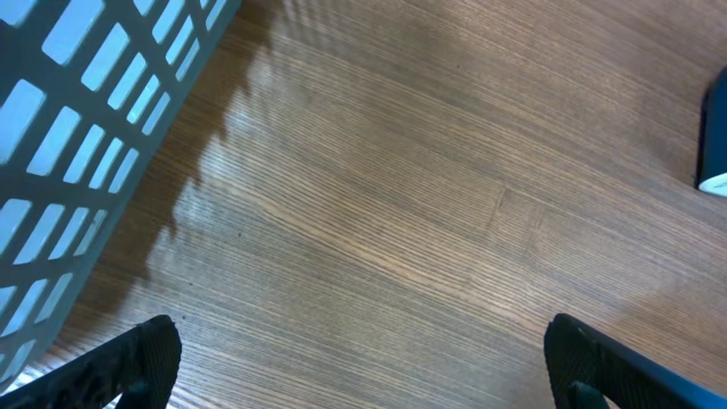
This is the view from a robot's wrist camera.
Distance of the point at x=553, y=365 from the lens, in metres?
0.092
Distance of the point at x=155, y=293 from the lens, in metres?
0.242
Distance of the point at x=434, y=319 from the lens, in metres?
0.268
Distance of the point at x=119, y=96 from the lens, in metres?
0.160
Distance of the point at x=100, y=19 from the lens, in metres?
0.127
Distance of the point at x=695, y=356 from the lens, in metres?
0.296
